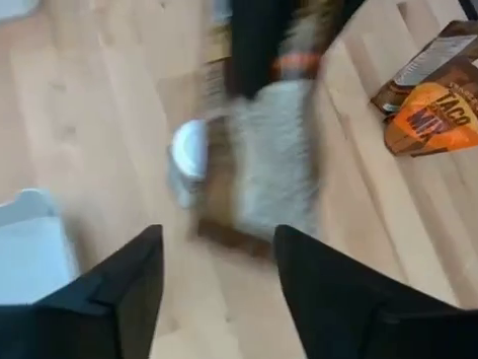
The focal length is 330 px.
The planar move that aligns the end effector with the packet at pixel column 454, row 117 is 23.3 cm to the right and 1.2 cm up.
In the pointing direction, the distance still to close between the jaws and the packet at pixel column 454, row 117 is 21.0 cm.
